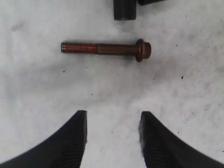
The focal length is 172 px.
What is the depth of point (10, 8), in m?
0.124
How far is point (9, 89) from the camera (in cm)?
14.3
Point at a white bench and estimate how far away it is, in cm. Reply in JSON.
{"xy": [39, 91], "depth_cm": 14.9}
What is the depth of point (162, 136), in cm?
8.4
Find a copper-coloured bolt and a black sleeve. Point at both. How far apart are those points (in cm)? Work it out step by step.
Copper-coloured bolt: pixel (104, 48), depth ~ 14.1 cm
Black sleeve: pixel (124, 10), depth ~ 12.9 cm
Offset in the image plane ~ 3.1 cm
Depth offset = 14.1 - 12.9 = 1.2 cm
Total distance = sqrt(offset in the image plane**2 + depth offset**2) = sqrt(3.1**2 + 1.2**2) = 3.3 cm
